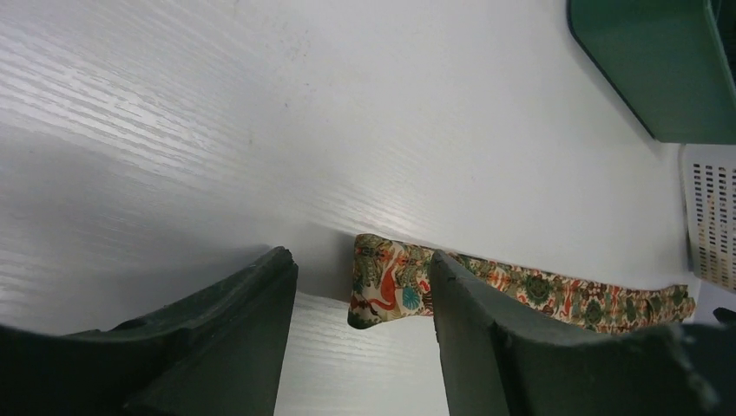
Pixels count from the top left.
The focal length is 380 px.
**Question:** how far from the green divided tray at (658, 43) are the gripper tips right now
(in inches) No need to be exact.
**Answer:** 11 inches

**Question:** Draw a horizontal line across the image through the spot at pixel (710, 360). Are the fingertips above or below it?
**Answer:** above

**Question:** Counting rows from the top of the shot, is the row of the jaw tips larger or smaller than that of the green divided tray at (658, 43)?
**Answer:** larger

